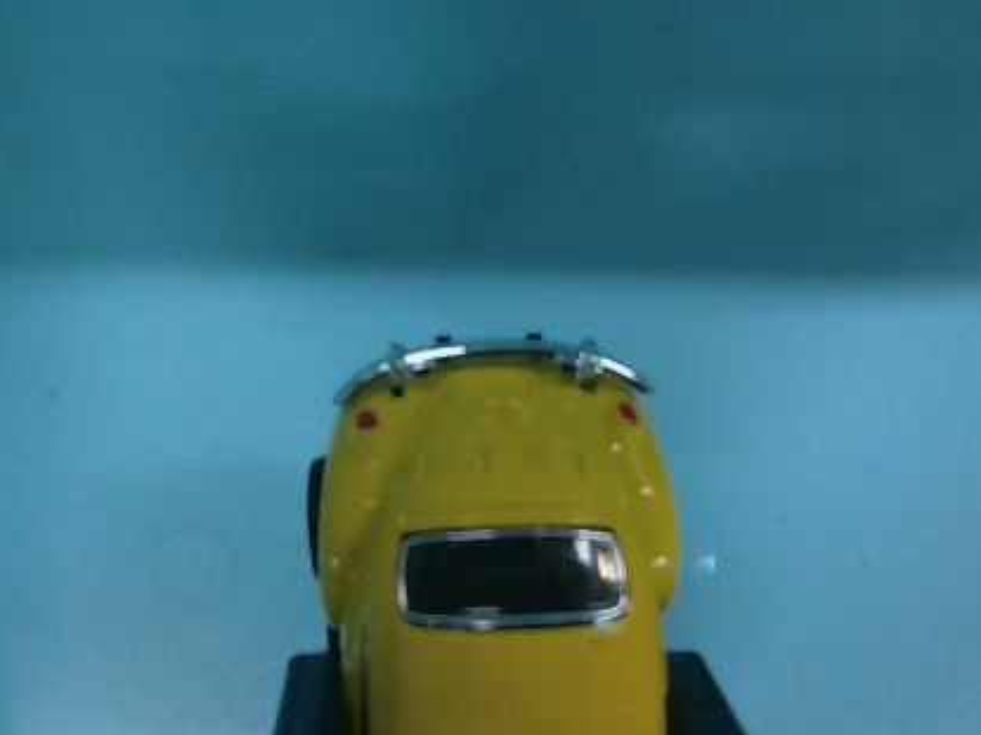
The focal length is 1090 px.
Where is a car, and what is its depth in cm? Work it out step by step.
Pixel: (495, 547)
Edges: (325, 610), (663, 610)
Apparent span = 663 - 325 = 338 px
Real span ≈ 4.0 cm
Depth = focal length × real span / apparent span = 1090 × 4.0 / 338 = 12.9 cm
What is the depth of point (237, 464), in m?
0.187
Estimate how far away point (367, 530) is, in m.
0.129
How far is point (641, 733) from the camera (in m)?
0.120
